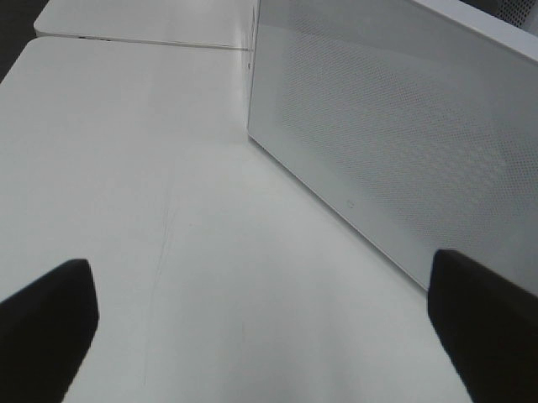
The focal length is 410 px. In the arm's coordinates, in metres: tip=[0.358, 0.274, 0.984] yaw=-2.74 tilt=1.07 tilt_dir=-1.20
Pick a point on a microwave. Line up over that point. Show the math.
Microwave: pixel (395, 125)
Where the gripper would land: below the picture
Gap right in the picture ~ 0.118 m
Gap up in the picture ~ 0.211 m
Picture right, in the arm's axes = (cos(yaw), sin(yaw)) = (cos(-2.74), sin(-2.74)) = (-0.920, -0.391)
Picture up, in the arm's axes = (-sin(yaw), cos(yaw)) = (0.391, -0.920)
Move = gap right * picture right + gap up * picture up = 0.118 * (-0.920, -0.391) + 0.211 * (0.391, -0.920) = (-0.026, -0.240) m
Target = tip + move = (0.358, 0.274) + (-0.026, -0.240) = (0.332, 0.034) m
Length of the move = sqrt((-0.026)**2 + (-0.240)**2) = 0.241 m
Lined up before the move (within 0.02 m)? 0.241 >= 0.02, so no
